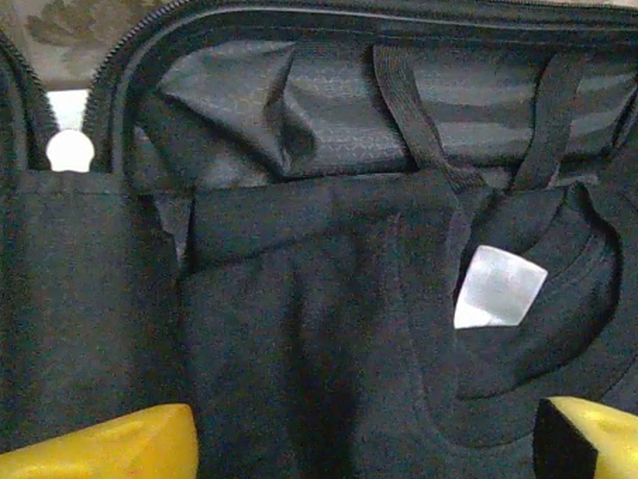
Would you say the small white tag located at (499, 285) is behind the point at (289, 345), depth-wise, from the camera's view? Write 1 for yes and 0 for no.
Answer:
1
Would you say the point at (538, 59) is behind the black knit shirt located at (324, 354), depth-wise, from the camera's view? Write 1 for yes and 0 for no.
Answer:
1
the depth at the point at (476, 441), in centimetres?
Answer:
22.5 centimetres.
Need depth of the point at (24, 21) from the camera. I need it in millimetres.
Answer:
240 millimetres.
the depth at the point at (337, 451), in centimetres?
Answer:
19.0 centimetres.
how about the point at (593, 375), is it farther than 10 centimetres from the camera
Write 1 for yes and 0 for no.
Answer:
1
